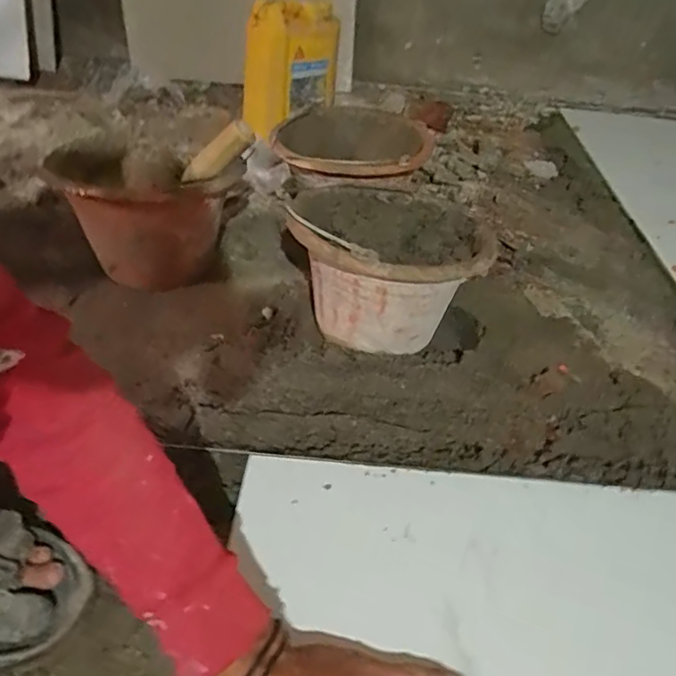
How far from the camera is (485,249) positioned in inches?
25.96

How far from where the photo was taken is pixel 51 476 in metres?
0.357

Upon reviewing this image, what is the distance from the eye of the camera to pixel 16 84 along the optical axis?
4.866ft

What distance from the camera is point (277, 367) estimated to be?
702 millimetres

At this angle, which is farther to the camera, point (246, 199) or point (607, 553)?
point (246, 199)

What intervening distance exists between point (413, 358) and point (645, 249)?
0.519 meters

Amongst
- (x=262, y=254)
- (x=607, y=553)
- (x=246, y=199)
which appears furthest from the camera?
(x=246, y=199)

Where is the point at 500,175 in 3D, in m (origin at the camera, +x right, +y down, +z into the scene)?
(0.347, -0.347, 1.171)

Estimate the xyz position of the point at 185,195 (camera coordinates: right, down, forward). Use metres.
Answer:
(-0.193, -0.182, 0.717)

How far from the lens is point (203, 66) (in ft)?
5.616

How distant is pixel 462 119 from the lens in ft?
4.782

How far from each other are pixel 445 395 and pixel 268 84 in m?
0.897

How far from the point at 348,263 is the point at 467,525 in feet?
0.930

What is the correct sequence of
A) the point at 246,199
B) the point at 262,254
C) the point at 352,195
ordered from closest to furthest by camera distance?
1. the point at 352,195
2. the point at 262,254
3. the point at 246,199

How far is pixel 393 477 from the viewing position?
1.841ft

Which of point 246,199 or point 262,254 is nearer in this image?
point 262,254

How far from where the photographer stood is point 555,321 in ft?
2.669

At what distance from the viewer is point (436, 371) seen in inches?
27.62

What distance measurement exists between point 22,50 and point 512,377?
1.626 m

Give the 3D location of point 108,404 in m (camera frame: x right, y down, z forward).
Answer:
(-0.142, 0.041, 0.359)

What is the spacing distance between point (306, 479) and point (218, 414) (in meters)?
0.147

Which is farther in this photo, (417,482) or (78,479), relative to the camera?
(417,482)

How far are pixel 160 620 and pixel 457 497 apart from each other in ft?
0.941
